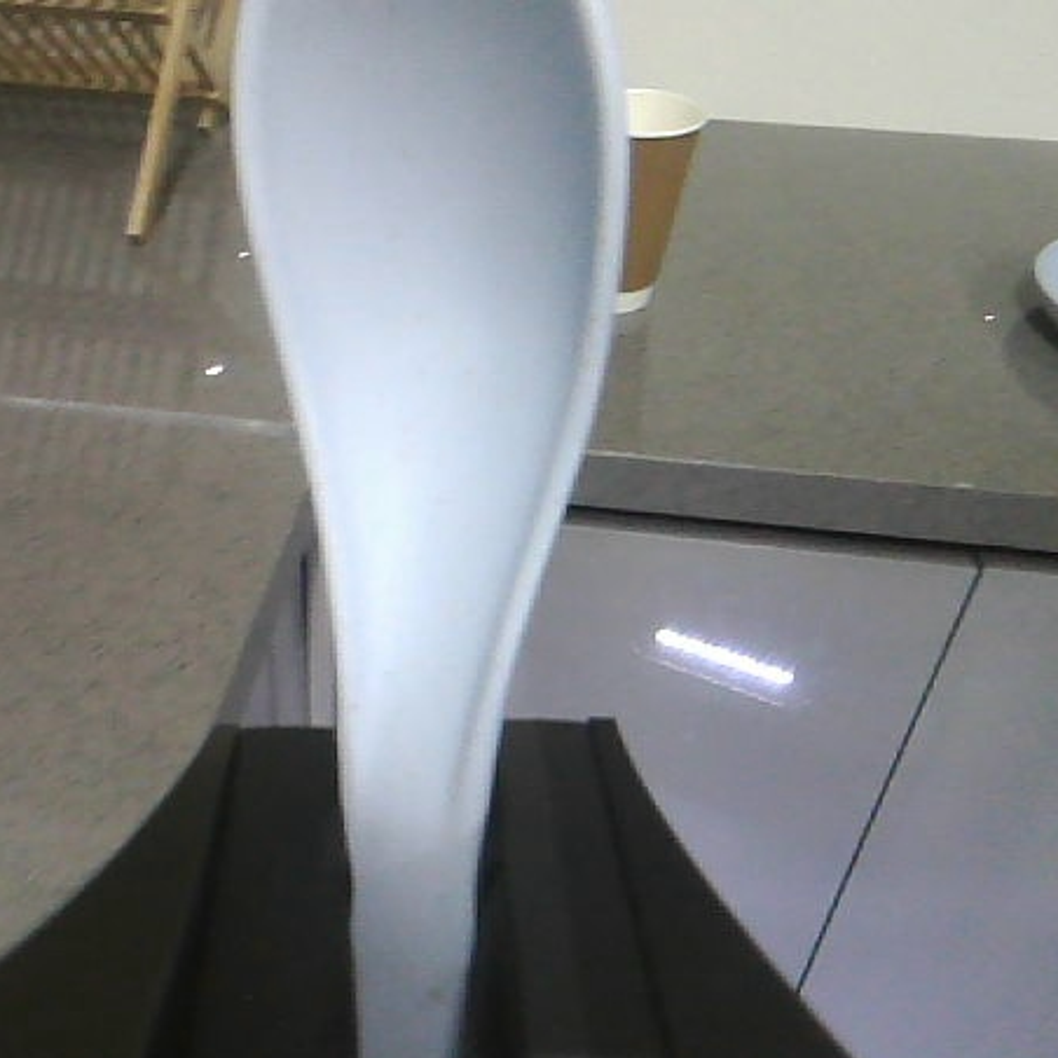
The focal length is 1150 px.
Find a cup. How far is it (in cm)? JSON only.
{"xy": [665, 122], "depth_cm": 78.9}
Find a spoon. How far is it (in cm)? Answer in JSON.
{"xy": [431, 150], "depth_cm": 10.8}
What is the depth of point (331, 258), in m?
0.113
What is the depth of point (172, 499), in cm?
64.9
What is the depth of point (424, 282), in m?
0.111
